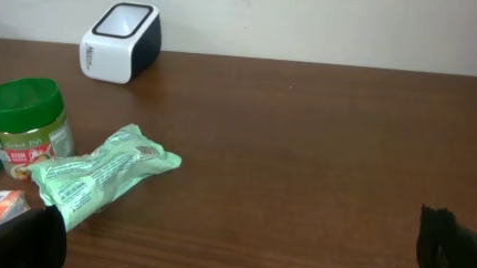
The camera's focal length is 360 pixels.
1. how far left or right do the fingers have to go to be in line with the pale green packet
125 mm left
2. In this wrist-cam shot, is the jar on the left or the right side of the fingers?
left
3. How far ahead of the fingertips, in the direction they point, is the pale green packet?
around 167 mm
